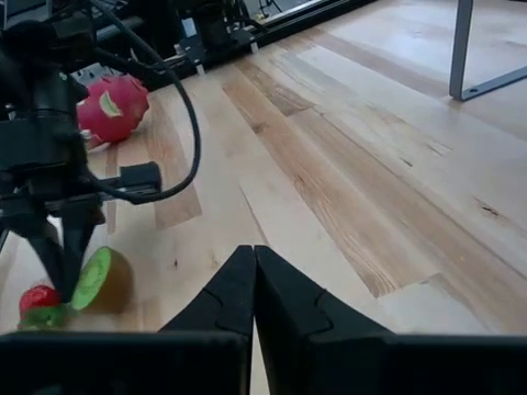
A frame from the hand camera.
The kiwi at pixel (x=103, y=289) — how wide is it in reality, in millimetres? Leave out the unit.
42
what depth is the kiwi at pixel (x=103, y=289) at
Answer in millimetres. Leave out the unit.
256
